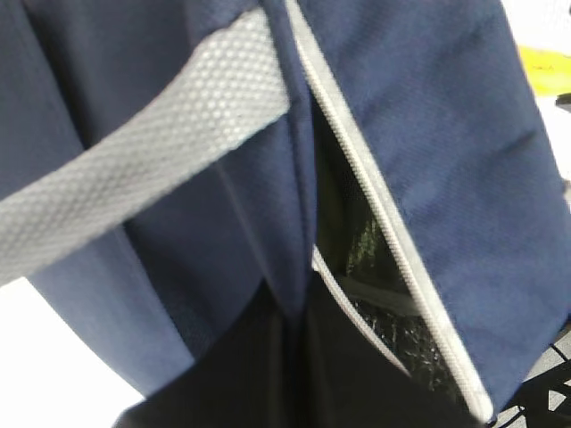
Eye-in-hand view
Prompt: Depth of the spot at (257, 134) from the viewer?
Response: about 0.095 meters

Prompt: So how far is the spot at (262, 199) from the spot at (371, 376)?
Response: about 0.043 meters

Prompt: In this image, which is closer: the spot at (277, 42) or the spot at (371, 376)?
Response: the spot at (371, 376)

